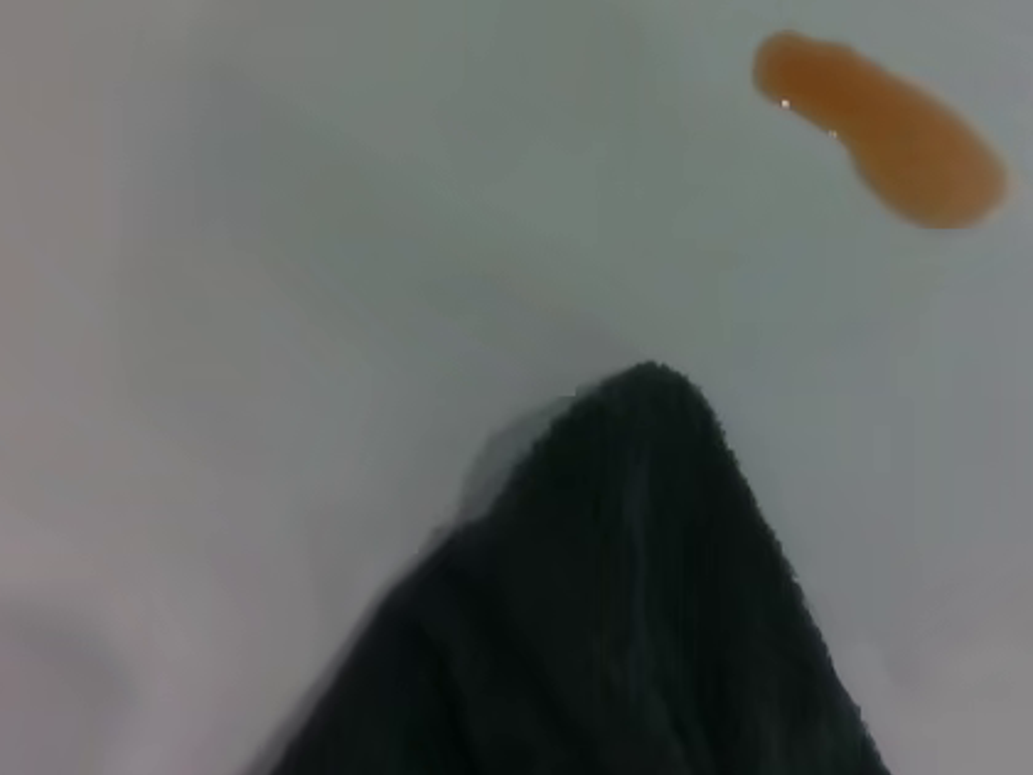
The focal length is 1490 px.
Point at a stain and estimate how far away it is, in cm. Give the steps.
Pixel: (876, 126)
Edge pixels: (781, 32), (985, 216)
Size in the image = sqrt((985 - 781)^2 + (216 - 32)^2) = 275 px
Physical size ≈ 5.7 cm
Depth = focal length * physical size / size in the image = 1490 * 5.7 / 275 = 30.9 cm
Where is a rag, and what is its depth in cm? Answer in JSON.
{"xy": [601, 618], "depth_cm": 22.4}
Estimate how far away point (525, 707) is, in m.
0.22
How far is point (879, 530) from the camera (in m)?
0.27
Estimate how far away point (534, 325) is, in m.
0.27
